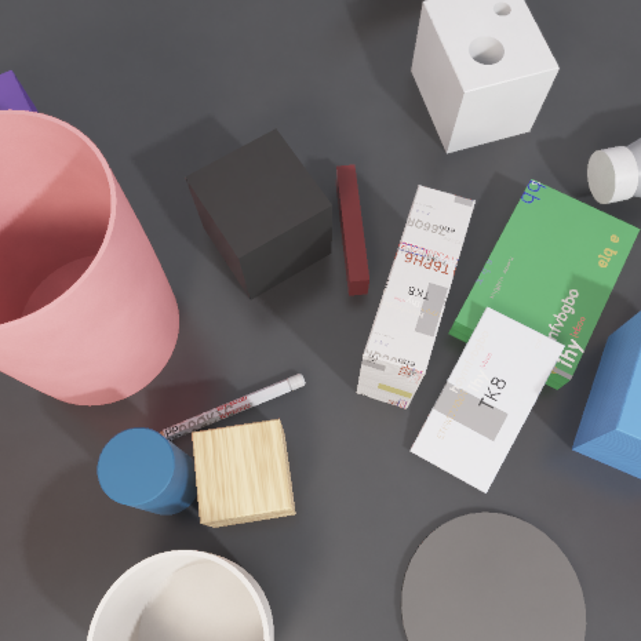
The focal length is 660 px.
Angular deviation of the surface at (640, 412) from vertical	90°
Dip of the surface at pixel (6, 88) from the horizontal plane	0°
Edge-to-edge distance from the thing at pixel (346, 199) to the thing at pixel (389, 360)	1.1 cm
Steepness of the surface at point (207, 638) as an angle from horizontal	0°
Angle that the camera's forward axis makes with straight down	20°
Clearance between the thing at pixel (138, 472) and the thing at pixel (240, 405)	0.4 cm
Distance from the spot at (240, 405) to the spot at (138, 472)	7.7 cm
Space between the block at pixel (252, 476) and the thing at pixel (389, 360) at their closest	4.4 cm
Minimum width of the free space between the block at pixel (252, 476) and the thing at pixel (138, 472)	0.5 cm
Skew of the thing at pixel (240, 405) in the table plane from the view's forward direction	68°
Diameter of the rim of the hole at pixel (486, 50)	2.0 cm
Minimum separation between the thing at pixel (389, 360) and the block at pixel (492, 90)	7.1 cm
